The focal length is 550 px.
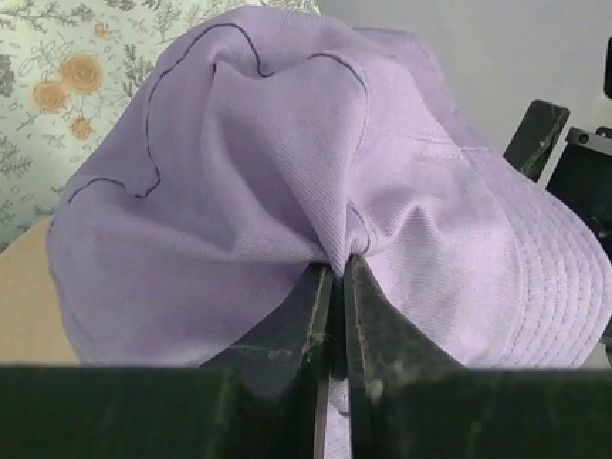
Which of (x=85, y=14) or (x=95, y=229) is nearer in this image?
(x=95, y=229)

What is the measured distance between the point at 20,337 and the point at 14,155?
0.197m

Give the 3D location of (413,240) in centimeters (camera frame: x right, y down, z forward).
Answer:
(3.4, 0.3, 17.1)

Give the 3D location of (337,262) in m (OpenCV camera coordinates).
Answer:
(0.008, 0.008, 0.133)

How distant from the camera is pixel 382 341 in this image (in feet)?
0.286

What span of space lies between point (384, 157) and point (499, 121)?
62.8 centimetres

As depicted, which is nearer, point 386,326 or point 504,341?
point 386,326

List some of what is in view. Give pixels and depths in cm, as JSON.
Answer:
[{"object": "lavender hat", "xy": [318, 172], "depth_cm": 13.9}]

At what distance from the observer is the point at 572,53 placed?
64.0cm

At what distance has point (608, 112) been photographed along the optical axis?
0.303 meters

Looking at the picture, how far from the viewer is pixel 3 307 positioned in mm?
369

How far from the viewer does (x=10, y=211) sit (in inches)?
19.35

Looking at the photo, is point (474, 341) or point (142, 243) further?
point (474, 341)

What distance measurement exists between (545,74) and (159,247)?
0.656 m

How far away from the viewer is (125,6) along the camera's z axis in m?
0.583

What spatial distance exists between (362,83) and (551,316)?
4.47 inches

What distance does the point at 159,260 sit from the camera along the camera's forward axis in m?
0.153

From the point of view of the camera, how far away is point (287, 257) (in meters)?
0.138
